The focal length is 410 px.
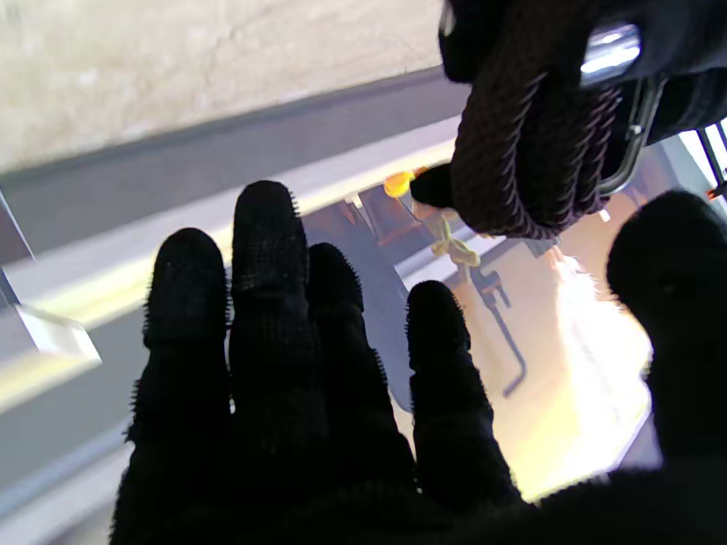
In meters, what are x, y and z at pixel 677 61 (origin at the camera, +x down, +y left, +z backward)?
(-0.054, -0.080, -0.106)

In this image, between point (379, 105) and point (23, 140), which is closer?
point (23, 140)

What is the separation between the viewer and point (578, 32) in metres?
0.10

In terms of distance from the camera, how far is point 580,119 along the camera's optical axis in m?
0.12

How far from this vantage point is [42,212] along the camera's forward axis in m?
0.35

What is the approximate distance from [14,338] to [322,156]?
1.139ft

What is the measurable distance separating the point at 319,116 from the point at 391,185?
12.4cm

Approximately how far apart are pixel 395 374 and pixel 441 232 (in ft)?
0.66

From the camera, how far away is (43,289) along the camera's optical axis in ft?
1.11

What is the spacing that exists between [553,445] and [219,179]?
21.21 inches

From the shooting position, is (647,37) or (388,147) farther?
(388,147)

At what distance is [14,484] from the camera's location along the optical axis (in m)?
0.30

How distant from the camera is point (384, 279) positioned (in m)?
0.49

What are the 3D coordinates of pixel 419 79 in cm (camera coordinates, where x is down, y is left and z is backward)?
(-28.9, -8.3, -61.8)

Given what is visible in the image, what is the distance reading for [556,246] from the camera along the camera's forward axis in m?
0.66

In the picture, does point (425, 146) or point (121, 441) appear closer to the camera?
point (121, 441)

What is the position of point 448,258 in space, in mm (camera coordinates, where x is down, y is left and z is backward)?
(-19, -112, -547)

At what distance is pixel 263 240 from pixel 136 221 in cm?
35.7

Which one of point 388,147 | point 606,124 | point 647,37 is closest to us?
point 647,37

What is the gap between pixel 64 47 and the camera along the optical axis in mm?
239

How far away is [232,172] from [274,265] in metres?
0.39

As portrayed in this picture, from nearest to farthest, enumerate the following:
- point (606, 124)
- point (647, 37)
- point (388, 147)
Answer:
point (647, 37), point (606, 124), point (388, 147)

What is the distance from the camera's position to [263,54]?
358 millimetres
